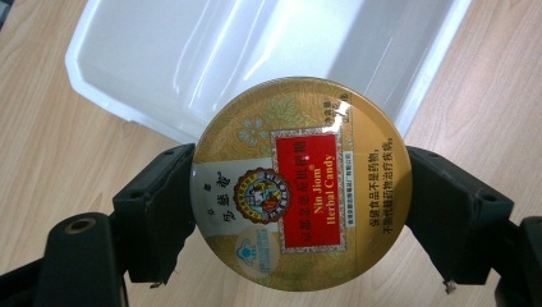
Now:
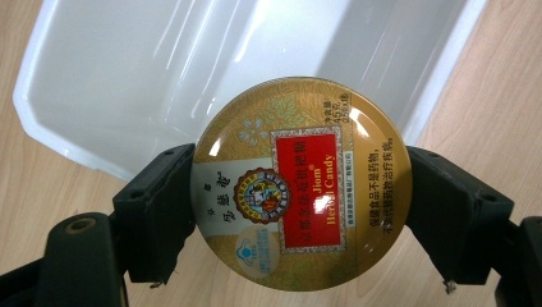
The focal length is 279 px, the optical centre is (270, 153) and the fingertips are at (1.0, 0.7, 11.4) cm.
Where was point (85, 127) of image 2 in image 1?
[122, 94]
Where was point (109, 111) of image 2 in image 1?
[143, 89]
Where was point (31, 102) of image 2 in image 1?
[80, 63]
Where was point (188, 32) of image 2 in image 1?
[212, 33]
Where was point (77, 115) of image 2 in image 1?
[116, 84]
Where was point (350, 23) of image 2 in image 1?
[363, 23]
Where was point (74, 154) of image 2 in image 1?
[113, 107]
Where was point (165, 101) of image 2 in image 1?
[190, 92]
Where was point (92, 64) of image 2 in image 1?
[132, 41]
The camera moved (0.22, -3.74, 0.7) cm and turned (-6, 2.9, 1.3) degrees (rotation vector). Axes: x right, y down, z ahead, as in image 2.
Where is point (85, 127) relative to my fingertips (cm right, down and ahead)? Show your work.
Match in image 1: (122, 94)
Lens distortion: small
Without the rotation = (122, 94) rotated by (6, -2.9, -1.3) degrees = (97, 64)
Shift in y = 64 - 127 = -63 px
Pixels from centre = 64 - 153 = -89 px
Depth = (focal length × move down - pixels from centre × move ahead) / shift = (279 × (-3.74) - (-89) × 0.7) / (-63) = (-1043.46 - (-62.3)) / (-63) = -981.16 / (-63) = 15.6 cm
Right of the camera ≈ -10.6 cm
Down from the camera ≈ -1.5 cm
From the fingertips = (right, down, depth) - fingertips = (-10.6, -1.5, 15.6) - (1.0, 0.7, 11.4) = (-11.6, -2.2, 4.2) cm
If I closed now, would that point be between the fingertips? no
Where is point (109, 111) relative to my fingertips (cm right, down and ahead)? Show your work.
Match in image 1: (143, 89)
Lens distortion: small
Without the rotation = (143, 89) rotated by (6, -2.9, -1.3) degrees = (119, 59)
Shift in y = 59 - 111 = -52 px
Pixels from centre = 59 - 153 = -94 px
Depth = (focal length × move down - pixels from centre × move ahead) / shift = (279 × (-3.74) - (-94) × 0.7) / (-52) = (-1043.46 - (-65.8)) / (-52) = -977.66 / (-52) = 18.8 cm
Right of the camera = (x - centre x) × depth / focal length = (109 - 270) × 18.8 / 279 = -10.8 cm
Down from the camera = (y - centre y) × depth / focal length = (111 - 153) × 18.8 / 279 = -2.8 cm
From the fingertips = (right, down, depth) - fingertips = (-10.8, -2.8, 18.8) - (1.0, 0.7, 11.4) = (-11.8, -3.5, 7.4) cm
If I closed now, would that point be between the fingertips? no
